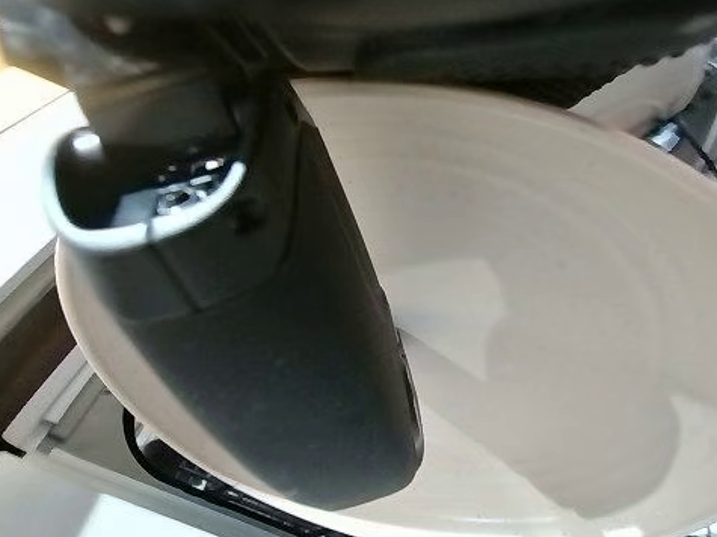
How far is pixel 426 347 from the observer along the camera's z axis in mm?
149

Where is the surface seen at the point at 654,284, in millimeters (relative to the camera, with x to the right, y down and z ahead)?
(66, 3, 96)

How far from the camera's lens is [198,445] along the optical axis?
16.3cm

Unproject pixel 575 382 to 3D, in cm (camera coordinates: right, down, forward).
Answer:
(6.9, 3.6, 13.8)

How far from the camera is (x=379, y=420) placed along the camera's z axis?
7.5cm

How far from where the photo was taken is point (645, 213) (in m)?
0.078

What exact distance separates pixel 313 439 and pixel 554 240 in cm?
6.6

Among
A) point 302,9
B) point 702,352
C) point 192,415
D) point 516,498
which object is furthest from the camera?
point 516,498

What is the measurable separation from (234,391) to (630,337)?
0.101 m

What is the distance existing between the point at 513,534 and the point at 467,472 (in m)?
0.031

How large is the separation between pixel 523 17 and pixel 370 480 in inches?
2.98

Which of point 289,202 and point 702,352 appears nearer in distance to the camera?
point 289,202

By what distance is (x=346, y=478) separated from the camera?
8.2 centimetres

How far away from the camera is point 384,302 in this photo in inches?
3.11

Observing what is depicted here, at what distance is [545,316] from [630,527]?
9.3 centimetres

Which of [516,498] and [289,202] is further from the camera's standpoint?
[516,498]

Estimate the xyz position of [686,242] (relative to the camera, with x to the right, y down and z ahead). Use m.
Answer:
(0.061, -0.005, 0.081)

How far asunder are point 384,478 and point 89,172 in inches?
2.67

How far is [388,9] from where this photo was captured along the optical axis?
5.1cm

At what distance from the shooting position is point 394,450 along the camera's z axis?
81 millimetres

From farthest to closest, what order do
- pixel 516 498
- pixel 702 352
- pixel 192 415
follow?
1. pixel 516 498
2. pixel 702 352
3. pixel 192 415

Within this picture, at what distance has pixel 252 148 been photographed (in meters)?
0.051

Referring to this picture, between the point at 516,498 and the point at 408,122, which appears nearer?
the point at 408,122
